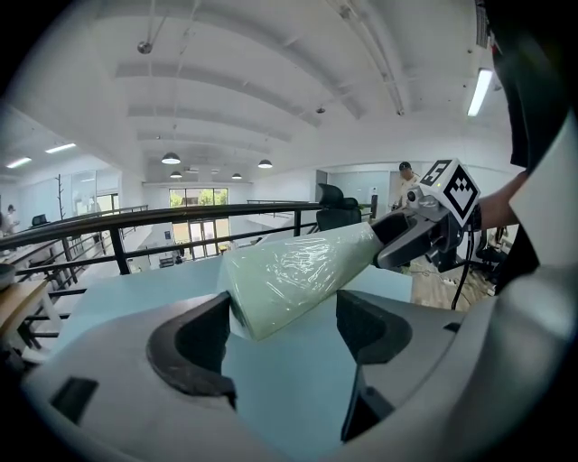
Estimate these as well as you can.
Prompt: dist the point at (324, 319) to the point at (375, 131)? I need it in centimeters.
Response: About 453.4 centimeters

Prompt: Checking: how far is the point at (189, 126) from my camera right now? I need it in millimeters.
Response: About 3298 millimeters

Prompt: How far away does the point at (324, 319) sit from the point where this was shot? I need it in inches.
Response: About 12.7 inches

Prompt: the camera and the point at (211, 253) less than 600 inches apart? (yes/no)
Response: Yes

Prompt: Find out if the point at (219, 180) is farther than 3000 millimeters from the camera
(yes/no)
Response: Yes

